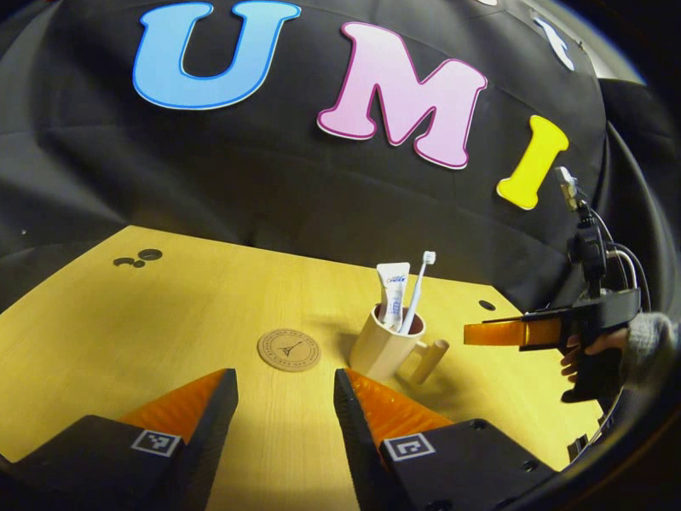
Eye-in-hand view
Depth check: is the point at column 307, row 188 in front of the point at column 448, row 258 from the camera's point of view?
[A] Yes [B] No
A

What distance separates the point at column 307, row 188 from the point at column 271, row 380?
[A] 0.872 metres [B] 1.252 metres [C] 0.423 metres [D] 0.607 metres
C

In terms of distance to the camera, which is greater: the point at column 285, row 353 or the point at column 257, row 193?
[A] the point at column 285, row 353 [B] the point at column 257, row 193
B

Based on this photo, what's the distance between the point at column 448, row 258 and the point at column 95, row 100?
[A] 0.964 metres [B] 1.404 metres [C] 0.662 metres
A

